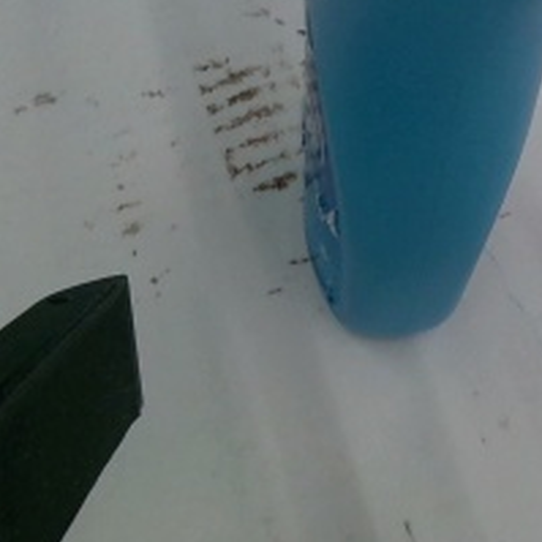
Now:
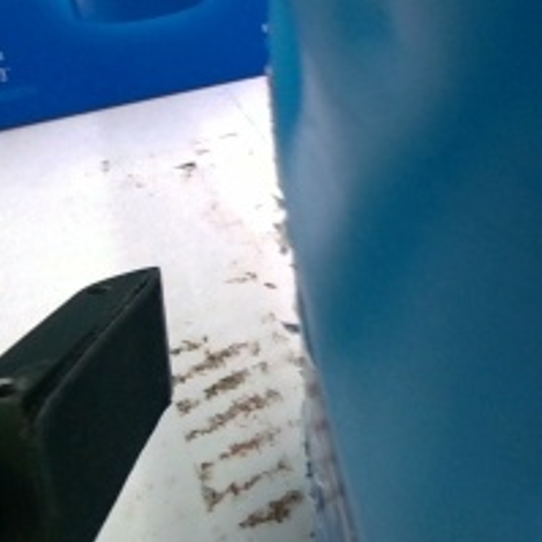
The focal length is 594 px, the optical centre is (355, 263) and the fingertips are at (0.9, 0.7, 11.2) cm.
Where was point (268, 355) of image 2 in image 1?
[276, 77]
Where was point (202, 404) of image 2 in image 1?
[226, 109]
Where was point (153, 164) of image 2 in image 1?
out of view
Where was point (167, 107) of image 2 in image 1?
out of view
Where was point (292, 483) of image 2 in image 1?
[290, 167]
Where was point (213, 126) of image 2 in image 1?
out of view
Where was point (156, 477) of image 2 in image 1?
[195, 155]
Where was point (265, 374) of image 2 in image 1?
[273, 91]
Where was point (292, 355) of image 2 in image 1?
[295, 80]
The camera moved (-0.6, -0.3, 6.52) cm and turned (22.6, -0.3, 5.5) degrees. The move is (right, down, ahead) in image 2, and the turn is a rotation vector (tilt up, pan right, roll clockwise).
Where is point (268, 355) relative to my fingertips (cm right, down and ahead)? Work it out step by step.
In image 1: (276, 77)
Lens distortion: small
With the camera's turn undone = (276, 77) rotated by (-22.6, 0.3, -5.5) degrees = (277, 325)
Shift in y = 325 − 355 = -30 px
Pixels from centre = 325 − 263 = 62 px
Depth = (focal length × move down − pixels from centre × move ahead) / shift = (594 × (-0.3) − 62 × 6.52) / (-30) = (-178.2 − 404.24) / (-30) = -582.44 / (-30) = 19.4 cm
Right of the camera = (x − centre x) × depth / focal length = (268 − 355) × 19.4 / 594 = -2.8 cm
Down from the camera = (y − centre y) × depth / focal length = (355 − 263) × 19.4 / 594 = 3.0 cm
Offset = (right, down, depth) − fingertips = (-2.8, 3.0, 19.4) − (0.9, 0.7, 11.2) = (-3.7, 2.3, 8.2) cm
If I closed now, would that point be between the fingertips? no
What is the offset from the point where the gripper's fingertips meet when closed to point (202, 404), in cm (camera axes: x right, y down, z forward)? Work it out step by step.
In image 1: (226, 109)
Lens distortion: small
With the camera's turn undone = (226, 109) rotated by (-22.6, 0.3, -5.5) degrees = (229, 360)
Shift in y = 360 − 404 = -44 px
Pixels from centre = 360 − 263 = 97 px
Depth = (focal length × move down − pixels from centre × move ahead) / shift = (594 × (-0.3) − 97 × 6.52) / (-44) = (-178.2 − 632.44) / (-44) = -810.64 / (-44) = 18.4 cm
Right of the camera = (x − centre x) × depth / focal length = (202 − 355) × 18.4 / 594 = -4.7 cm
Down from the camera = (y − centre y) × depth / focal length = (404 − 263) × 18.4 / 594 = 4.4 cm
Offset = (right, down, depth) − fingertips = (-4.7, 4.4, 18.4) − (0.9, 0.7, 11.2) = (-5.6, 3.7, 7.2) cm
If I closed now, would that point be between the fingertips? no
